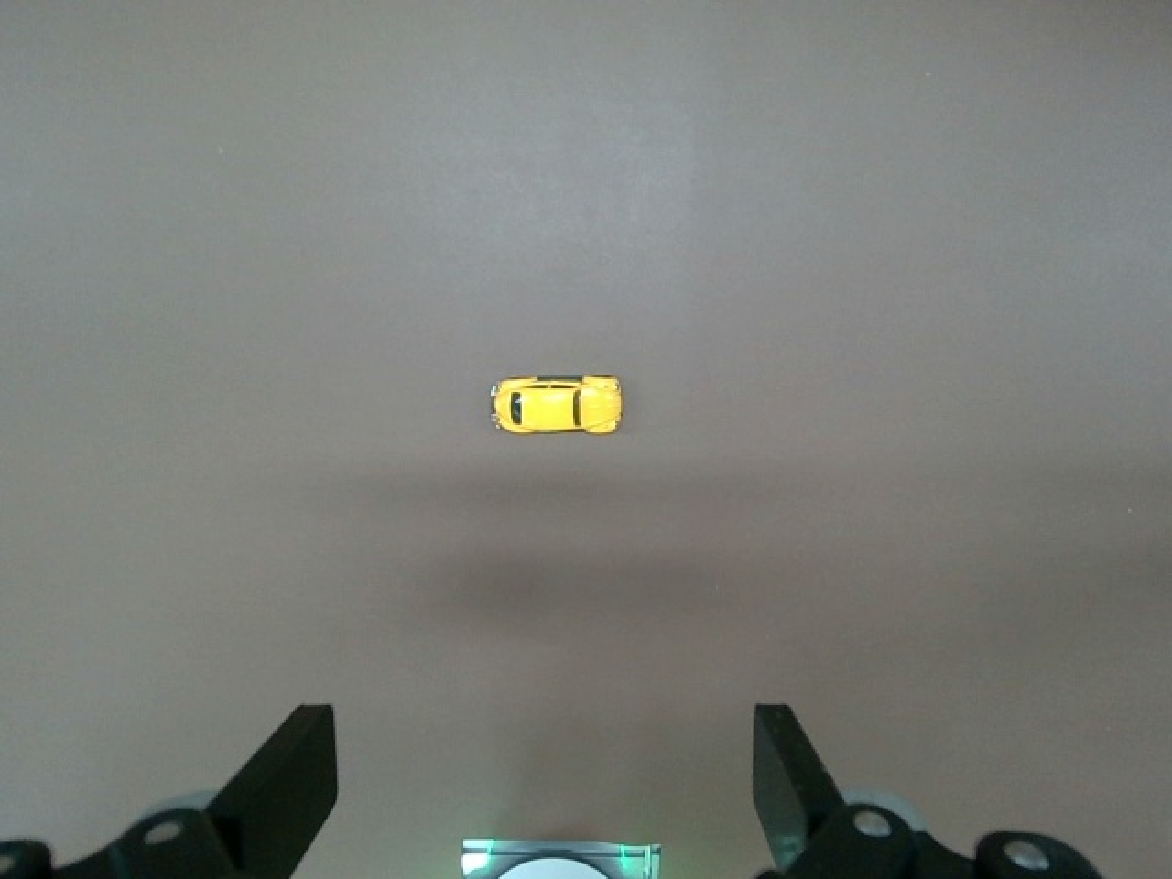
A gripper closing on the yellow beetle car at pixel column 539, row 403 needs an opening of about 45 millimeters.
